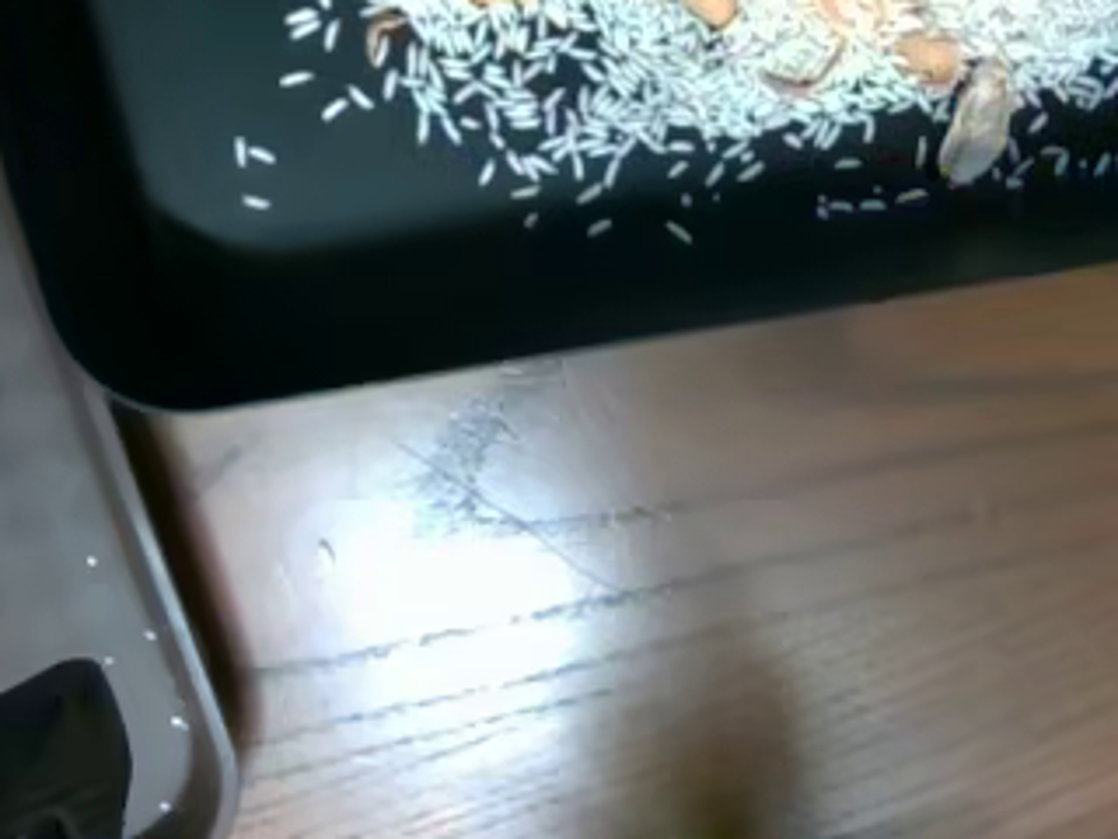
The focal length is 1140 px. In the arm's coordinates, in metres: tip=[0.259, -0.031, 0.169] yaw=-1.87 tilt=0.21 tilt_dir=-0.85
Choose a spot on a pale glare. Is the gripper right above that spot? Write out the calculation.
Pale glare: pixel (469, 494)
Spot straight below the gripper: (582, 320)
Gap right in the image ≈ -0.028 m
Gap up in the image ≈ -0.051 m
Image right, in the arm's axes = (cos(yaw), sin(yaw)) = (cos(-1.87), sin(-1.87)) = (-0.295, -0.956)
Image up, in the arm's axes = (-sin(yaw), cos(yaw)) = (0.956, -0.295)
Move = gap right · image right + gap up · image up = -0.028 · (-0.295, -0.956) + (-0.051) · (0.956, -0.295) = (-0.040, 0.042) m
New position = tip + move = (0.259, -0.031) + (-0.040, 0.042) = (0.219, 0.011) m
Distance to move = √((-0.040)² + 0.042²) = 0.058 m
Lined up (within 0.02 m)? 0.058 ≥ 0.02, so no
